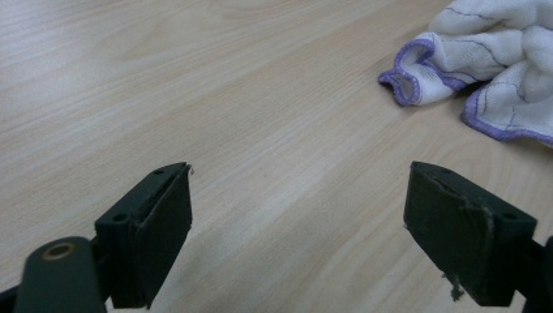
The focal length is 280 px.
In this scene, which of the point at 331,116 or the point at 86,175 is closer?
the point at 86,175

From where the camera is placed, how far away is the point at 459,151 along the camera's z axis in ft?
0.535

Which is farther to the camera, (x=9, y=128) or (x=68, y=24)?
(x=68, y=24)

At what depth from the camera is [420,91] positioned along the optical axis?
17.3cm

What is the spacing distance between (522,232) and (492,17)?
0.161 metres

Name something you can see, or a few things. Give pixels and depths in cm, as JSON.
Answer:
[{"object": "cloth", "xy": [485, 61], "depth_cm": 17.0}]

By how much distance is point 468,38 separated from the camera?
0.565ft

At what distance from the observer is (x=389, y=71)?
18.5 centimetres

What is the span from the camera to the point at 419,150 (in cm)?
16.0

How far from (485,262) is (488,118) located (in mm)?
147

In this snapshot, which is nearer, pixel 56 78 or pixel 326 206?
pixel 326 206

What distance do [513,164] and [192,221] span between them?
0.180m

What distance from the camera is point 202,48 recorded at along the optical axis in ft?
0.606

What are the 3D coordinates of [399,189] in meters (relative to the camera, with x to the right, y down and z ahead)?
(0.062, 0.017, 0.143)

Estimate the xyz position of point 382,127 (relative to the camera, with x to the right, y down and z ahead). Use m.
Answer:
(0.062, -0.017, 0.166)

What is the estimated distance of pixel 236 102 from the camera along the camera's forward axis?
0.530 ft

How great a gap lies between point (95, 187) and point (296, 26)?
0.172 meters

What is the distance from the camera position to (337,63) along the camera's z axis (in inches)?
7.66
